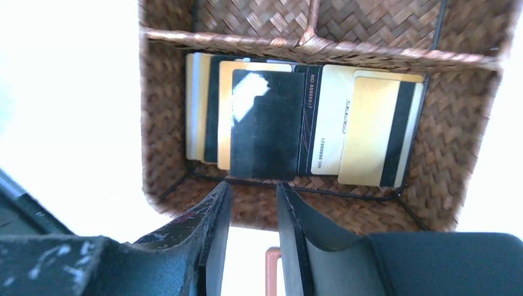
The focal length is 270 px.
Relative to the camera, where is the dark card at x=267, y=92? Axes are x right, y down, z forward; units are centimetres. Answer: (0.5, -4.3, 20.2)
